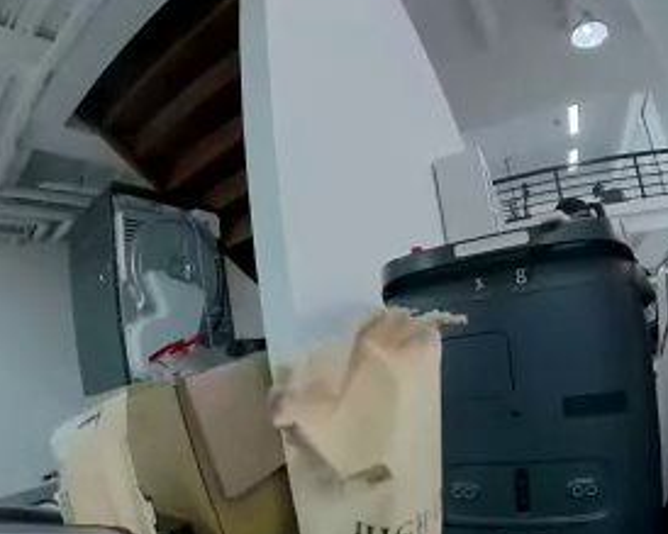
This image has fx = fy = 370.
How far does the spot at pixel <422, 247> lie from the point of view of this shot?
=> Looks like 62.4 inches.
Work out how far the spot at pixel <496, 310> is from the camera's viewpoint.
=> Estimated at 25.0 inches.
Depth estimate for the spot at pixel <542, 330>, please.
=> That's 23.1 inches.
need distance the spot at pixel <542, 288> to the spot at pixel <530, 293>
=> The distance is about 0.9 inches.
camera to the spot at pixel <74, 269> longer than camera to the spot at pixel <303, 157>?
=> yes
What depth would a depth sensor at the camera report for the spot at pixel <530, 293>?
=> Somewhere near 24.1 inches.
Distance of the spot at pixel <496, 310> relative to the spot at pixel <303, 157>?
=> About 23.9 inches apart.
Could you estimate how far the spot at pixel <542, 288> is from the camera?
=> Roughly 23.7 inches from the viewpoint.
